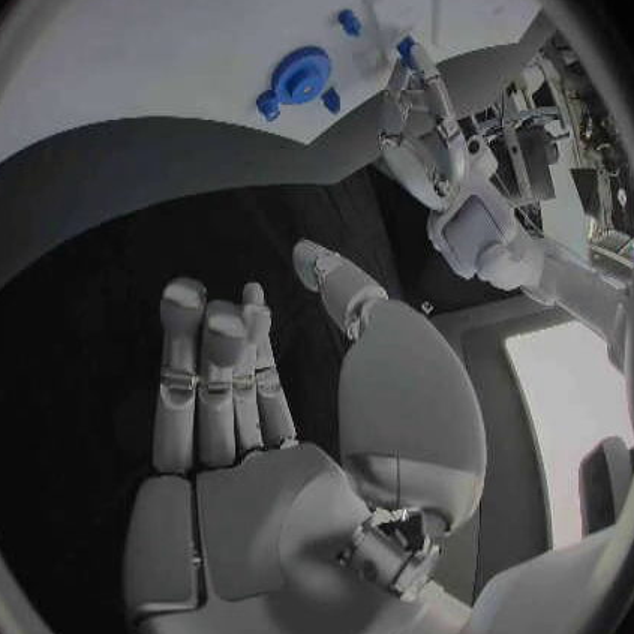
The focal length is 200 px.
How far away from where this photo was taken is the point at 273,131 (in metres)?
0.228

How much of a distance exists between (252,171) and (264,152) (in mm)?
55

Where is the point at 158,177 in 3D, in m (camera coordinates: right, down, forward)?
(-0.184, -0.137, 0.172)

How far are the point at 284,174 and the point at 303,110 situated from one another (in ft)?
0.753

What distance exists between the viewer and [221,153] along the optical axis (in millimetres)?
218

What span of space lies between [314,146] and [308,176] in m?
0.182

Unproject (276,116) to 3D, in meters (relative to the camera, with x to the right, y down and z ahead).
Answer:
(-0.037, -0.166, 0.168)

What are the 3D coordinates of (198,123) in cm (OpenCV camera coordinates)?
(-11.3, -15.7, 14.4)

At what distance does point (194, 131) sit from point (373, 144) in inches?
19.55

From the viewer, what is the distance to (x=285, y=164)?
37.4 cm

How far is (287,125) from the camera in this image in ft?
0.754

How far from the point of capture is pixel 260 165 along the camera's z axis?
1.049 ft

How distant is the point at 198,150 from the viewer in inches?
7.18

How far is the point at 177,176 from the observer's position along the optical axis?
197mm

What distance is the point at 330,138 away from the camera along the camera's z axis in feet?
1.145

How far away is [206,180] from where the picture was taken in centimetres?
25.5

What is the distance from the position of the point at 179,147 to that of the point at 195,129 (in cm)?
2.6
